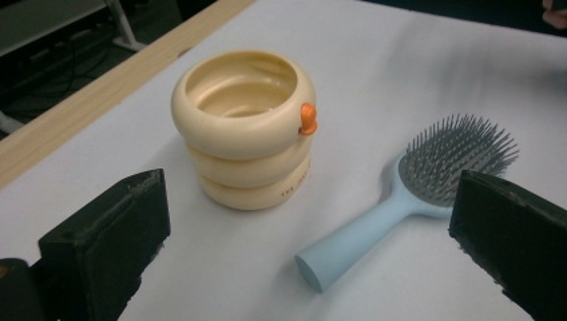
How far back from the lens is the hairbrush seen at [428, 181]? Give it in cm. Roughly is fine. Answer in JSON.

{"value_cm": 23}

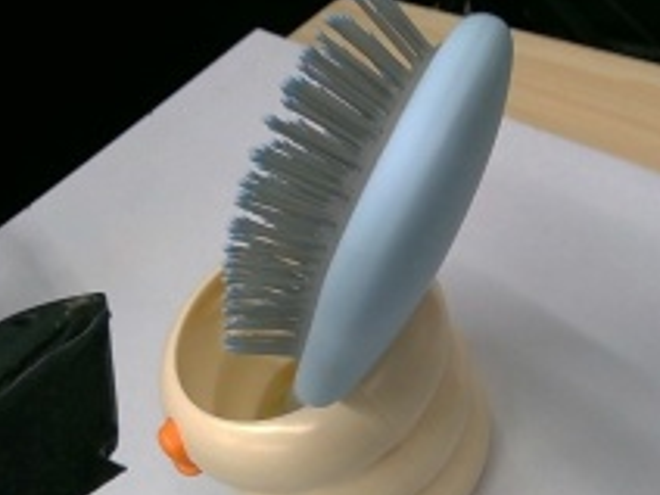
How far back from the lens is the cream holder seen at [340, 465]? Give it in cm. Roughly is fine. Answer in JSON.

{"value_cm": 20}

